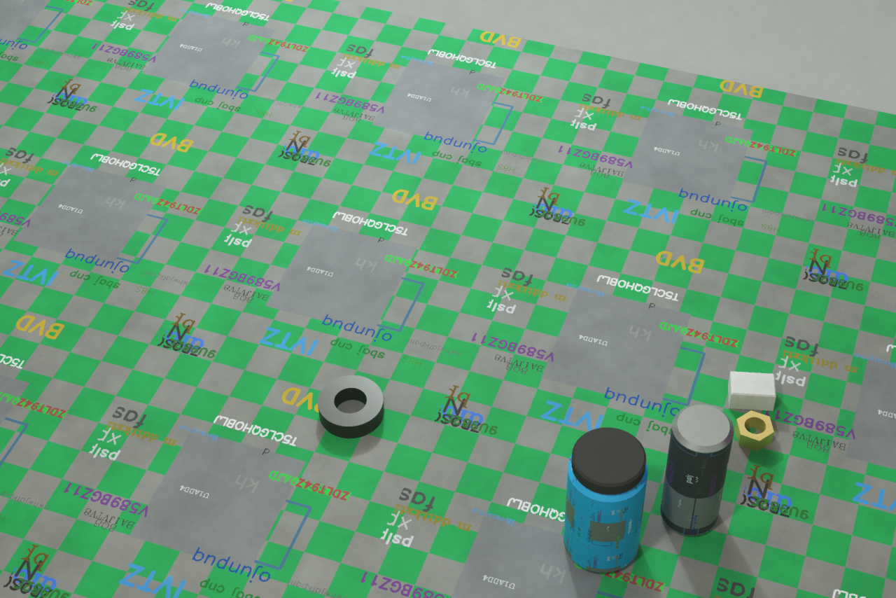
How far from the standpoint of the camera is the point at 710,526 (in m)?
1.394

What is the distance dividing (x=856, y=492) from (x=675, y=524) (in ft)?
0.592

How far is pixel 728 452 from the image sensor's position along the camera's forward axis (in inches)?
51.95

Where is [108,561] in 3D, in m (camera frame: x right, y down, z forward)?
(-0.309, 0.239, 1.395)

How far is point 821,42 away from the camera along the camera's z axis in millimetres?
3020

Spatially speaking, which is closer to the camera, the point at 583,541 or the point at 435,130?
the point at 583,541

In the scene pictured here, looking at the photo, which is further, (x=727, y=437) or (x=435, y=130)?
(x=435, y=130)

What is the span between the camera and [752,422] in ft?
4.842

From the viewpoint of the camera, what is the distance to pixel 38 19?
1947 millimetres

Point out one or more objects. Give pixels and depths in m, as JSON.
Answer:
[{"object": "jar", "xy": [605, 499], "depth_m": 1.289}, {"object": "nut", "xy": [757, 423], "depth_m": 1.476}]

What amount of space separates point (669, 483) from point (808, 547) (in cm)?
14.7

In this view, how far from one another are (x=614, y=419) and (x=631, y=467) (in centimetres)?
20.6

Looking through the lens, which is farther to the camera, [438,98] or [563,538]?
[438,98]

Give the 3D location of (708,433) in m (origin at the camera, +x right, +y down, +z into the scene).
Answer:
(0.223, 0.115, 1.311)

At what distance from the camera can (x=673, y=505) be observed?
4.511 feet

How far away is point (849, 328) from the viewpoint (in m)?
1.566

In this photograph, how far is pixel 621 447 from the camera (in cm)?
130.2

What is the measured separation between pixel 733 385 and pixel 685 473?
18.4 centimetres
